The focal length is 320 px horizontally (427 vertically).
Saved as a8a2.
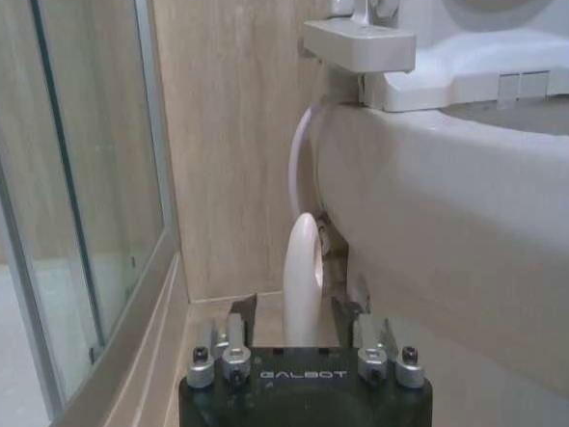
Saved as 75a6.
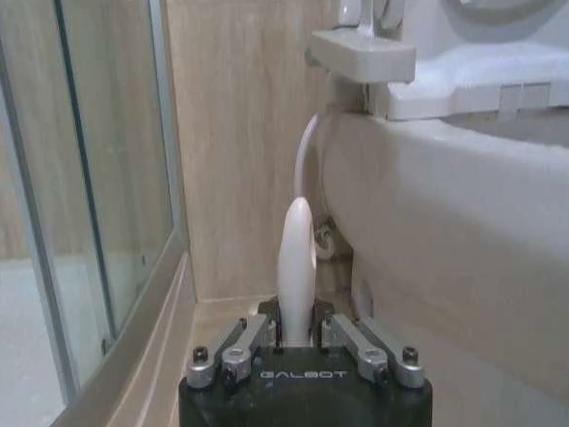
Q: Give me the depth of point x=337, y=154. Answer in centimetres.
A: 59.2 cm
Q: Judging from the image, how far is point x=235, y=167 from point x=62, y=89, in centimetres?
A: 43.1 cm
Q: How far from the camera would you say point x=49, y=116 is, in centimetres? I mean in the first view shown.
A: 37.2 cm
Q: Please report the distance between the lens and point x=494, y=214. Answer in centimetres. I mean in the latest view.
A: 29.4 cm
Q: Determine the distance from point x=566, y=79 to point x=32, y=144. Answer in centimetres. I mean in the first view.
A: 70.9 cm
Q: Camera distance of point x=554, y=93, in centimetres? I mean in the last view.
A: 47.0 cm
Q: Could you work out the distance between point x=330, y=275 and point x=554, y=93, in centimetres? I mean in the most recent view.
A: 58.0 cm
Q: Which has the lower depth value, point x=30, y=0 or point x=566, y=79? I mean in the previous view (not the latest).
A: point x=30, y=0
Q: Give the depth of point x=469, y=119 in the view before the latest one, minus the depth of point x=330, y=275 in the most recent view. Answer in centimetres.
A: -44.1 cm
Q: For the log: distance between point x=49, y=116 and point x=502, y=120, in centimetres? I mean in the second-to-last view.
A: 61.8 cm
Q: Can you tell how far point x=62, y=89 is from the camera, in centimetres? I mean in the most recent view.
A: 38.3 cm
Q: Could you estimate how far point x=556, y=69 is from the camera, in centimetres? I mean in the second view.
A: 47.2 cm
